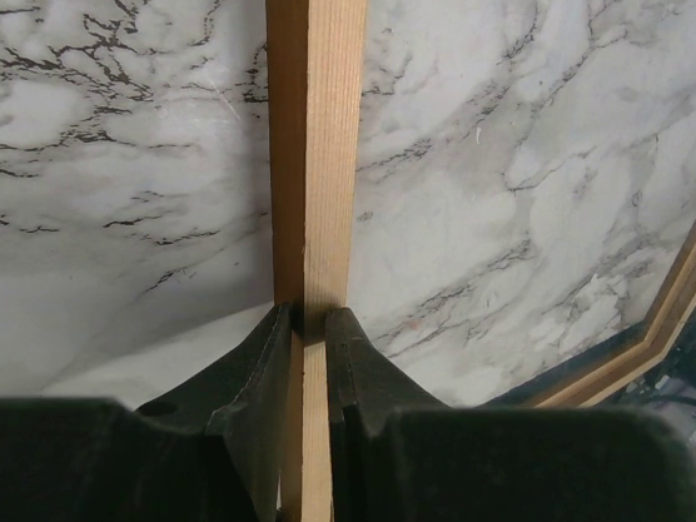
How much farther from the viewer is pixel 518,159 than pixel 130,446?
~15.8 cm
How much farther from the viewer is pixel 646,29 than pixel 414,1?
~6.4 cm
How much farther from the viewer is pixel 435,99 than pixel 95,294?
~3.0 cm
